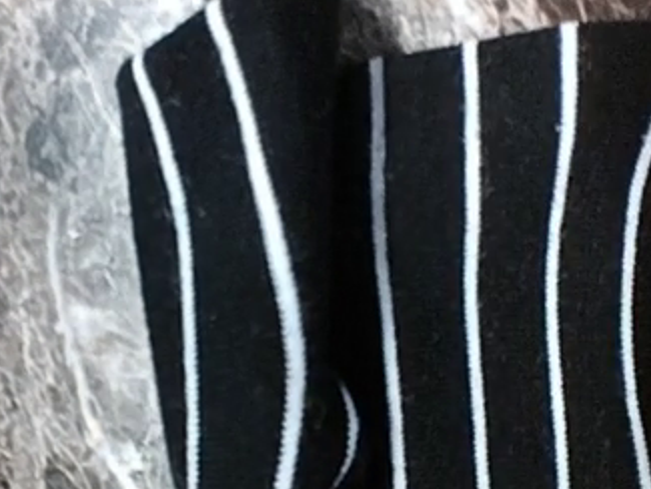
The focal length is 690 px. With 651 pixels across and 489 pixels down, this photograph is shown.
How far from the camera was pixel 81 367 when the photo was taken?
95 mm

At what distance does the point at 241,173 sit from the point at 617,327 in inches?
1.83

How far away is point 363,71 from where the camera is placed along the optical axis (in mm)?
83

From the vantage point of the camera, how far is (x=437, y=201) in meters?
0.081

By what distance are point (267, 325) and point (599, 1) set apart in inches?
2.33

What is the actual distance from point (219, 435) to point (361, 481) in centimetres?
2.4

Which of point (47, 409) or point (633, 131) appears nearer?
point (633, 131)

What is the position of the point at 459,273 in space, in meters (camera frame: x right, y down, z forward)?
(0.016, 0.003, 0.081)

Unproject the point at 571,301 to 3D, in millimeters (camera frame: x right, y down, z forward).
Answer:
(29, 6, 77)

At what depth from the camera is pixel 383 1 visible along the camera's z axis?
86 mm

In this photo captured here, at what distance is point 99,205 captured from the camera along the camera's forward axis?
0.094 m

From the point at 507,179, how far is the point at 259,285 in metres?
0.033

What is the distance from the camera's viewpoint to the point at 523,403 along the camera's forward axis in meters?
0.079

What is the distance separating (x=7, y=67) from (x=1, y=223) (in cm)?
2.5

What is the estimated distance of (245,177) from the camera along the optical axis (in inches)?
2.65

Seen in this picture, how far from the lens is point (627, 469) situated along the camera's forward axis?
0.076 m

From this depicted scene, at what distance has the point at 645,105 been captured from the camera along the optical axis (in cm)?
7.5

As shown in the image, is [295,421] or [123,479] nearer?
[295,421]

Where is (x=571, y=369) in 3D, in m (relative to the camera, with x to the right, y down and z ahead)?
(0.030, 0.014, 0.078)

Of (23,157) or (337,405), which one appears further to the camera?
(23,157)
